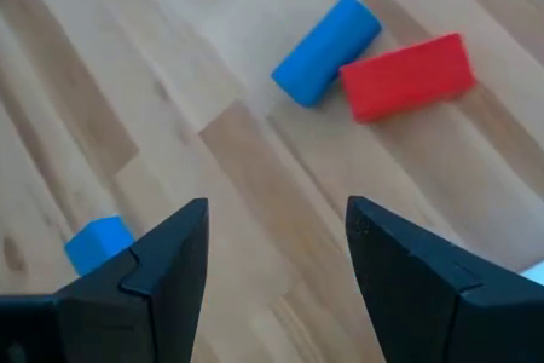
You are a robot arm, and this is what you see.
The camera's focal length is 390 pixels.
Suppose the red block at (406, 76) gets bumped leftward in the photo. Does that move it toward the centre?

yes

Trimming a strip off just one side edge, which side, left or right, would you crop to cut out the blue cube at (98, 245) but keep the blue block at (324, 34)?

left

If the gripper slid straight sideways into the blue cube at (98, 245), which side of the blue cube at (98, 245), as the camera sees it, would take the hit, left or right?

right

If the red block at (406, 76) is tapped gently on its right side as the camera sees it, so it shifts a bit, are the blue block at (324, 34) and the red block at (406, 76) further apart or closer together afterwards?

closer together

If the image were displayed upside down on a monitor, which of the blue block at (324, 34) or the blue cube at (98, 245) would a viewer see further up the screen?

the blue cube

